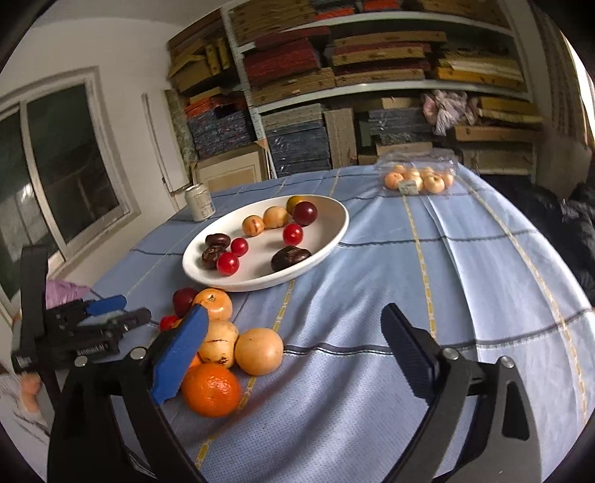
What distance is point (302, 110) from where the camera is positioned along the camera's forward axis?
4.033ft

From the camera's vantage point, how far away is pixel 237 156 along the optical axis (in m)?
1.418

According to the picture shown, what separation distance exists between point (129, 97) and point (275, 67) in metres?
1.030

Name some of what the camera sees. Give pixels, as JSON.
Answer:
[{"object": "plate", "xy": [335, 230]}]

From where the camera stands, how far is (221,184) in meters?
1.511

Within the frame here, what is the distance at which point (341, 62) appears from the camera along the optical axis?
0.953 m

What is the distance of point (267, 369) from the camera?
165 millimetres

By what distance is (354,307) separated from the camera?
0.702 ft

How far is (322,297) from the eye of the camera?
0.237 m

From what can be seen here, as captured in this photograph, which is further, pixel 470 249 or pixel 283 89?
pixel 283 89

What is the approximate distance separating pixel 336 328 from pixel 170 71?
206.8cm

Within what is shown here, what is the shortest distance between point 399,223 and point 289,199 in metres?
0.193

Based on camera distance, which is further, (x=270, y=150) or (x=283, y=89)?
(x=270, y=150)

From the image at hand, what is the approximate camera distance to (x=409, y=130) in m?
1.066

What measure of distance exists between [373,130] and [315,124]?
348 millimetres

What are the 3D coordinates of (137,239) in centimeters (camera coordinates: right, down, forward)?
(-100.5, -3.5, 121.7)

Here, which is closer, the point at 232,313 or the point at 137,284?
the point at 232,313

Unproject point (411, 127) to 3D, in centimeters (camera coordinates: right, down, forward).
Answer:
(67.1, -66.5, 105.4)
